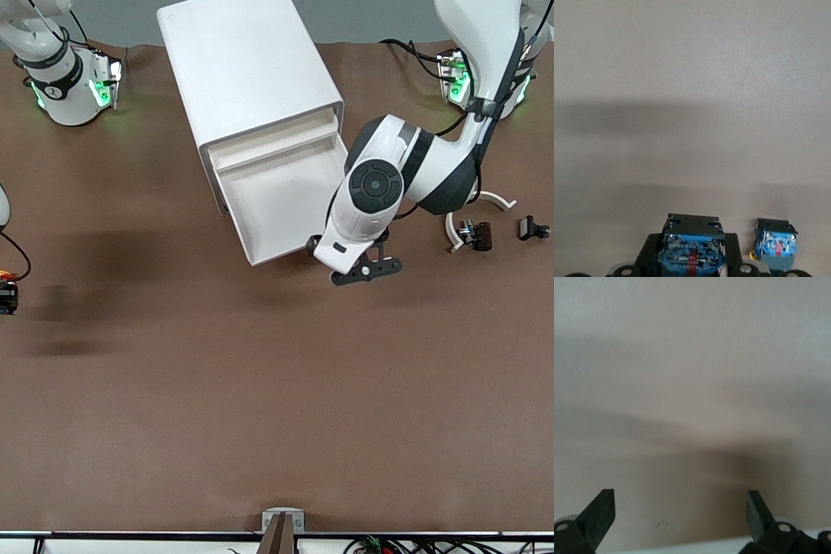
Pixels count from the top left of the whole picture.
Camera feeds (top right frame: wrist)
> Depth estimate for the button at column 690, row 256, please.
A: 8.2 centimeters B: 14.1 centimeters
B: 14.1 centimeters
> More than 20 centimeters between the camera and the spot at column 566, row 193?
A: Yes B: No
A: Yes
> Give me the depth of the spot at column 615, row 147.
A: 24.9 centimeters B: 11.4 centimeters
A: 24.9 centimeters
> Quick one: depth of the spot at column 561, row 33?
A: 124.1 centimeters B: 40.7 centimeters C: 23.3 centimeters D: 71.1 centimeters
C: 23.3 centimeters
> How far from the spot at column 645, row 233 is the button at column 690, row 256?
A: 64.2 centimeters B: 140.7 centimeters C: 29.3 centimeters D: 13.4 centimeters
D: 13.4 centimeters
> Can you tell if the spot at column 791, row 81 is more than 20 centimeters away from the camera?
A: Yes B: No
A: Yes
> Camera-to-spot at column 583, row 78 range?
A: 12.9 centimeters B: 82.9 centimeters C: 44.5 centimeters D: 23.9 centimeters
D: 23.9 centimeters
